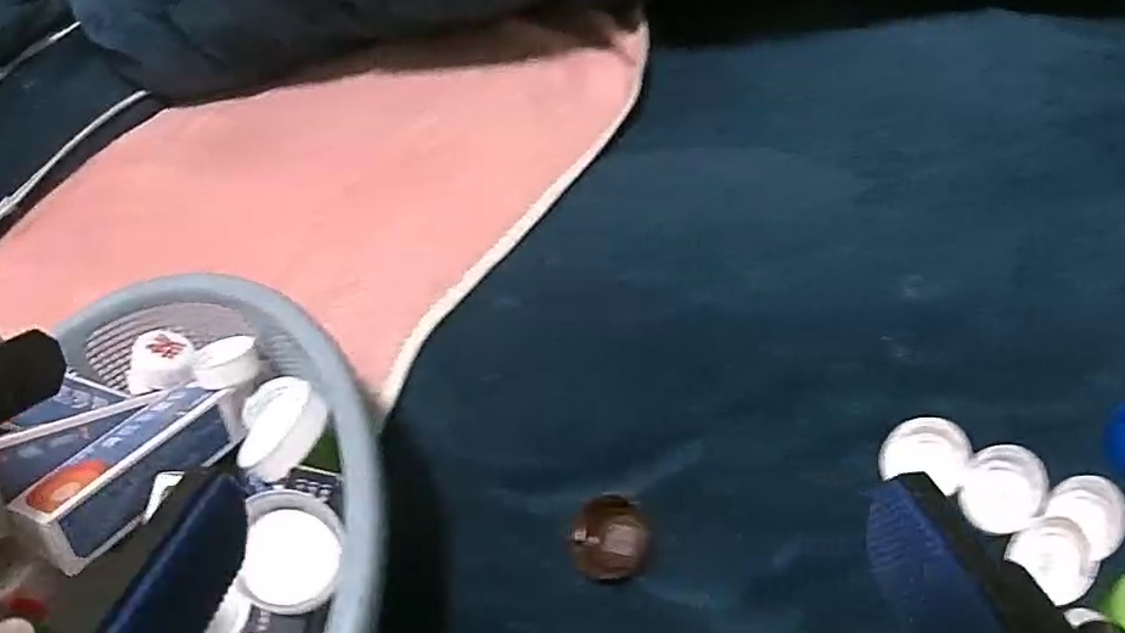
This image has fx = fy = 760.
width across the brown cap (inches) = 1.1
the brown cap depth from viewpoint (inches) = 9.8
